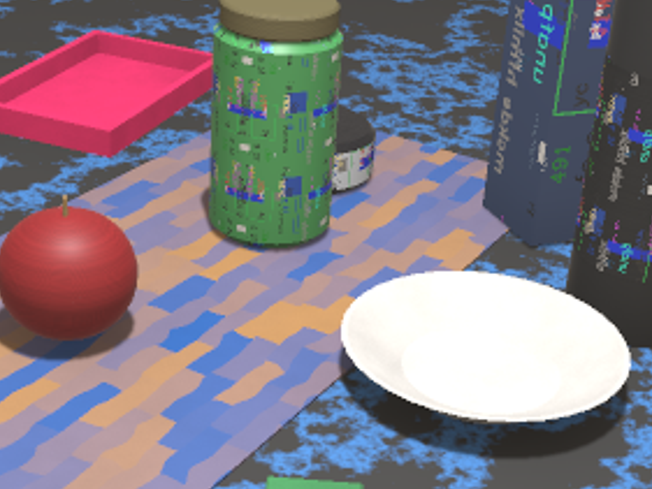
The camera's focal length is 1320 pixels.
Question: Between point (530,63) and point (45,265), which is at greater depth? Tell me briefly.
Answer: Point (530,63) sits farther back.

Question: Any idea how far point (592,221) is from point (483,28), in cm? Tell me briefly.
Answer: It comes to 53.7 centimeters.

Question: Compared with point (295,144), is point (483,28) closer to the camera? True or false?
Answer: False.

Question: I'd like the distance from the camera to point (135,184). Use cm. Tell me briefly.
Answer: It's 85.5 centimeters away.

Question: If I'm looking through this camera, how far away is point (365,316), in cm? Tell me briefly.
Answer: Roughly 68.9 centimeters.

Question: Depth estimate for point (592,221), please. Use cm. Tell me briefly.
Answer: Close to 70.2 centimeters.

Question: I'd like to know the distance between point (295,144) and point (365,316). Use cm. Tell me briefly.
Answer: 12.0 centimeters or so.

